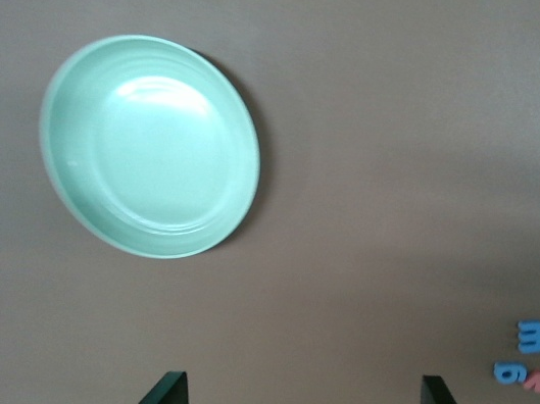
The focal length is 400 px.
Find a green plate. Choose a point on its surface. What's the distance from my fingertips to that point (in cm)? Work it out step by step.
Where the fingertips would meet: at (305, 394), depth ~ 16.4 cm
Green plate: at (150, 146), depth ~ 37.6 cm
Ahead = object depth - fingertip depth = 37.6 - 16.4 = 21.2 cm
Right of the fingertips ~ -16.1 cm
Down from the fingertips ~ -15.7 cm
Distance = sqrt(ahead**2 + right**2 + down**2) = sqrt(21.2**2 + (-16.1)**2 + (-15.7)**2) = 30.9 cm
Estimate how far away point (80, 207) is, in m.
0.38
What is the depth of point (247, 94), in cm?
36.2
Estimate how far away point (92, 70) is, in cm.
34.8
